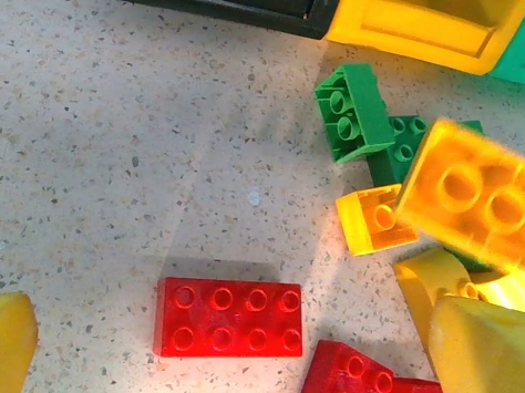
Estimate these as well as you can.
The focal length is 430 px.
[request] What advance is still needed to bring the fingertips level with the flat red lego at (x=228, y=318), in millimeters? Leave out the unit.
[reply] 64
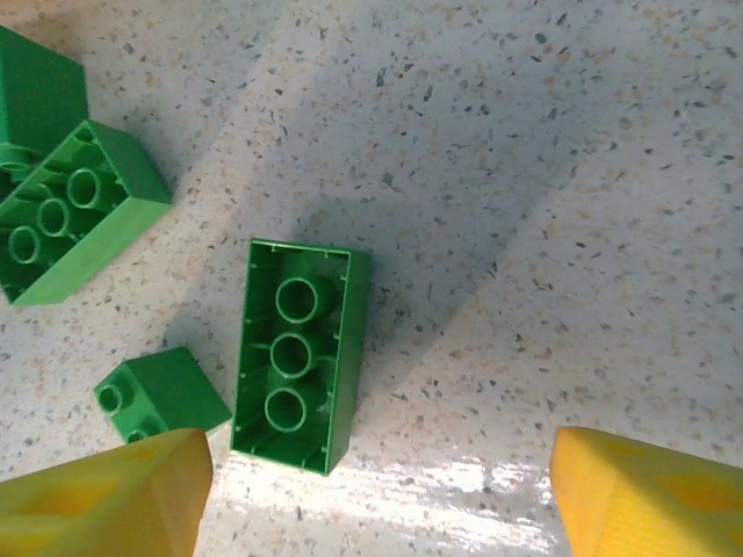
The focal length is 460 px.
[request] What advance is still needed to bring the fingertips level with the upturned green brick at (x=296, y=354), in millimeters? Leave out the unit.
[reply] 45
